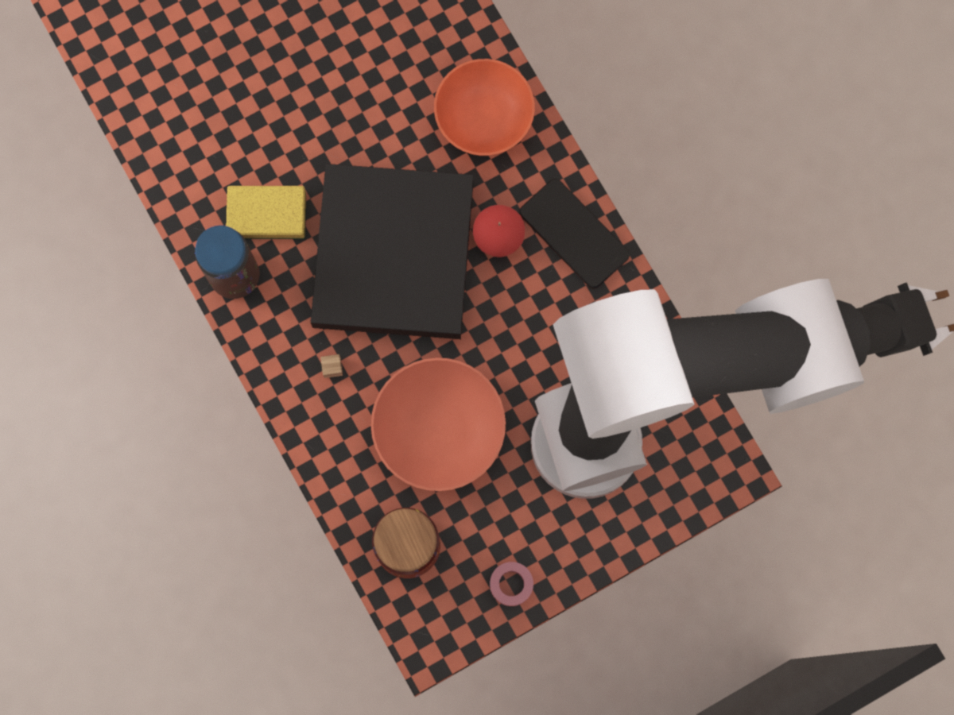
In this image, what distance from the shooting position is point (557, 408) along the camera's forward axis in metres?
2.239

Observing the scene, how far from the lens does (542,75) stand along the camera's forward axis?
323.8 centimetres

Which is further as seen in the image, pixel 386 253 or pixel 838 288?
pixel 838 288

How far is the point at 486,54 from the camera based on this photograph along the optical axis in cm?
247.7

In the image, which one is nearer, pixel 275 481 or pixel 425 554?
pixel 425 554

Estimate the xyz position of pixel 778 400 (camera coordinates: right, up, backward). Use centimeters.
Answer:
(31.9, -4.6, -195.8)

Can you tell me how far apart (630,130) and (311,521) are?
2.860 ft

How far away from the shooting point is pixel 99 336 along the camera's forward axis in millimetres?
3153

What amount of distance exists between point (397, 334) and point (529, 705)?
2.951 ft

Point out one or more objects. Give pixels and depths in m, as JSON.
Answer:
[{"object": "phone", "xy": [574, 233], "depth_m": 2.425}, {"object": "cube", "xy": [331, 365], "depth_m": 2.377}]

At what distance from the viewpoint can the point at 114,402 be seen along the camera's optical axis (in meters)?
3.133

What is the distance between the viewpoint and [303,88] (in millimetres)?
2468

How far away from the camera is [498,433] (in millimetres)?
2352

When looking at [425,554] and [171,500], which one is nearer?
[425,554]

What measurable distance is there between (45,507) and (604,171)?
3.639 feet

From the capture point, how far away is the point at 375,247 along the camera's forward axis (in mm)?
2392

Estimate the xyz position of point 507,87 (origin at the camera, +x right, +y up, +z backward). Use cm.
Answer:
(4.1, 35.8, -245.4)

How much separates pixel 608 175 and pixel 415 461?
0.997m
